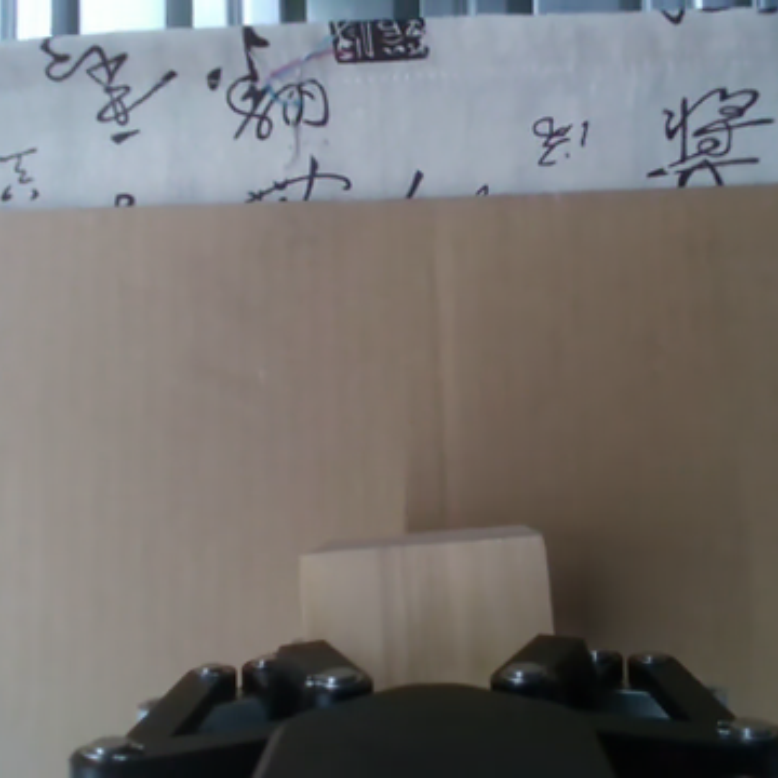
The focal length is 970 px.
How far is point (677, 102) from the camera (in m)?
0.335
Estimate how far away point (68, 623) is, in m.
0.310
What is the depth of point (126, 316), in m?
0.322
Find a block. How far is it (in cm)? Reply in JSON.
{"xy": [424, 588], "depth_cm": 19.0}
